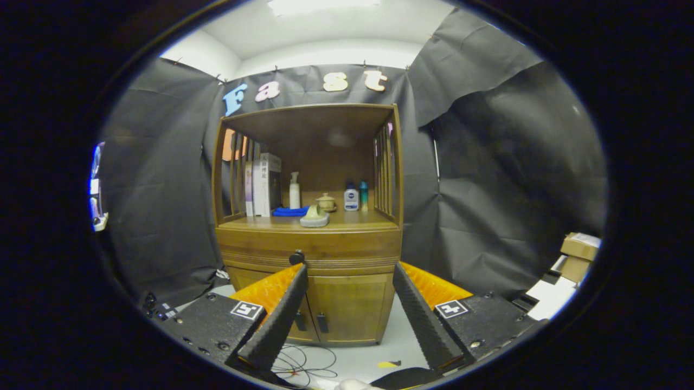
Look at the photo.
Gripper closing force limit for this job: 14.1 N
Estimate the distance between the camera and the spot at pixel <367, 83>. I need it in centimetres.
Answer:
107.1 centimetres.
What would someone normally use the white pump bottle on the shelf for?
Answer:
It is normally used for dispensing a liquid, such as soap or lotion, by pressing the top.
Check whether the distance from the camera to the spot at pixel <249, 291> is below 6 centimetres. Yes or no?
Answer:
No.
The spot at pixel <393, 234> or the point at <358, 221>: which one is farther away from the camera?
Answer:
The point at <358, 221>.
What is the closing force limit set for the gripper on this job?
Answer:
The gripper's closing force limit is 14.1 N.
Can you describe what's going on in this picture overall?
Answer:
A two-jawed gripper with orange and black fingers points toward a wooden cabinet with an open shelf holding books, bottles and a few small items. Black sheeting covers the walls around it, with colourful letters fixed above the cabinet. Some cables lie on the pale floor, and boxes are stacked off to the right.
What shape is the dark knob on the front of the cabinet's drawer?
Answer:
It looks round.
